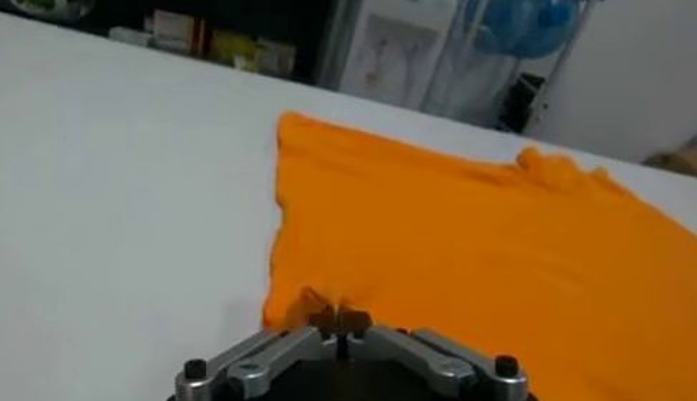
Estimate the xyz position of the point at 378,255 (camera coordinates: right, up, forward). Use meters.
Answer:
(0.024, -0.045, 0.386)

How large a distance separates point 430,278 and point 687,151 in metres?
2.326

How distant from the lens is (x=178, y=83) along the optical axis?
1.875 feet

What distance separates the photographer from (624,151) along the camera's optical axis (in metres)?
2.274

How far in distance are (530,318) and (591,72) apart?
1.986 meters

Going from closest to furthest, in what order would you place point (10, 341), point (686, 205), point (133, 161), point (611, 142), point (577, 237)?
1. point (10, 341)
2. point (133, 161)
3. point (577, 237)
4. point (686, 205)
5. point (611, 142)

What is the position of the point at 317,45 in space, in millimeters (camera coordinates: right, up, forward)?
(-125, 598, 1815)

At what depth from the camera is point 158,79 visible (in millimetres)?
567

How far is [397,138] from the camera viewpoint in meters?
0.619

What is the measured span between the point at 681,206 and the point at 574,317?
435 millimetres

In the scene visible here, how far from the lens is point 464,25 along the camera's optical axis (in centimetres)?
165.0

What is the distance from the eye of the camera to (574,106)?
2.123m

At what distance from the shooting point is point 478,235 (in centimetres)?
46.1

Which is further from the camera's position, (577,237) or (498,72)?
(498,72)

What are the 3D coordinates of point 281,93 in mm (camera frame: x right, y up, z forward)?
(-92, 145, 636)

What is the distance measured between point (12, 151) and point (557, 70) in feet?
5.494

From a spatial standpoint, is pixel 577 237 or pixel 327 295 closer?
pixel 327 295

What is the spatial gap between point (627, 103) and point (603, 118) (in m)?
0.109

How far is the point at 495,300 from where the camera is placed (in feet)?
1.250

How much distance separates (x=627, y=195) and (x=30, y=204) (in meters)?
0.683

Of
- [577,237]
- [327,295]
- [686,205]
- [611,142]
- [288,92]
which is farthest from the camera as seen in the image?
[611,142]

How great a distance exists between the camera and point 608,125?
218.9cm

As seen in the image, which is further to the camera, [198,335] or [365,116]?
[365,116]
